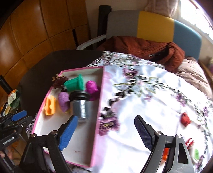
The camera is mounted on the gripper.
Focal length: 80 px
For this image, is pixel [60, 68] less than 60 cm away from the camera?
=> yes
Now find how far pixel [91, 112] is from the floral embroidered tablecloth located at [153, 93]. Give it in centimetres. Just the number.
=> 19.6
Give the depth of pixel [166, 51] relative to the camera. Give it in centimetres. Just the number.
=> 40.4
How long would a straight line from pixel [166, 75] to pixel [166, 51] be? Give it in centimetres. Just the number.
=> 29.9
